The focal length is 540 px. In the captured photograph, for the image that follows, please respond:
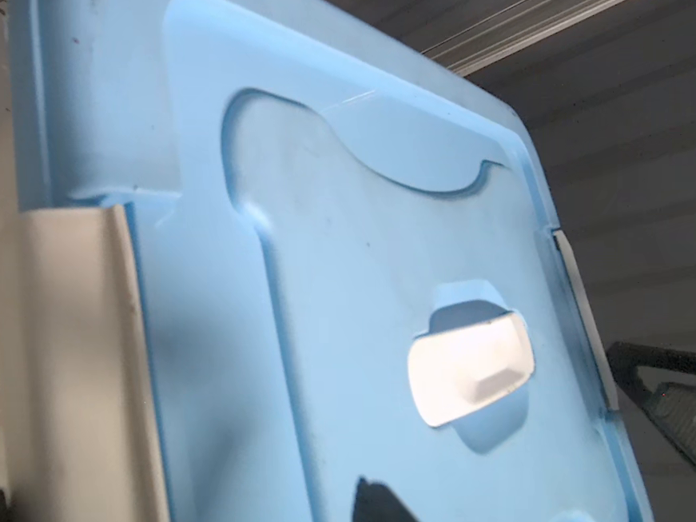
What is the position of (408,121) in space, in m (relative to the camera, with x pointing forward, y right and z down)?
(0.220, 0.021, -0.051)

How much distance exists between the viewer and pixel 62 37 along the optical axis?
88 millimetres

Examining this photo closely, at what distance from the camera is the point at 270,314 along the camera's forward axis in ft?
0.410

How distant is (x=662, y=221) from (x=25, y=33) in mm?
666

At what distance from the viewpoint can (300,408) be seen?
12.7 centimetres

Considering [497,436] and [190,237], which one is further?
[497,436]

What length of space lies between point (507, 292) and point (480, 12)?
489mm

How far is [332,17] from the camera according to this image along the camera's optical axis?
0.564ft

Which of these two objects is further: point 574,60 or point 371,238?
point 574,60

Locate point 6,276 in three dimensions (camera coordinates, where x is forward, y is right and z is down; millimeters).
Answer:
(81, -58, 3)

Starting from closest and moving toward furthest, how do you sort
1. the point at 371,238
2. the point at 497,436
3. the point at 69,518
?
the point at 69,518, the point at 371,238, the point at 497,436

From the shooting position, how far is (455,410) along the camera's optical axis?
0.634 feet

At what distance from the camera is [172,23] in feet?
0.371

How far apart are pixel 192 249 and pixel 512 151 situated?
0.262m

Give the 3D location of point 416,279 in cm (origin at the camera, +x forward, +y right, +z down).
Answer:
(19.3, 1.9, 0.5)

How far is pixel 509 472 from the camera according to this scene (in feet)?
0.719

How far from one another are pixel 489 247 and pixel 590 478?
108 millimetres

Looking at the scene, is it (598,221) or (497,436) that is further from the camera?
(598,221)

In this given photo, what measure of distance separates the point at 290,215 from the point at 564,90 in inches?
24.39

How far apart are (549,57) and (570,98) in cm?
5.1

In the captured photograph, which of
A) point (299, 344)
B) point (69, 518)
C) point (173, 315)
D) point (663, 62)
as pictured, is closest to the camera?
point (69, 518)

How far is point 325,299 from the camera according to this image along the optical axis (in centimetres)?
14.5

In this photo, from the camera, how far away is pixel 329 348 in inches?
5.58
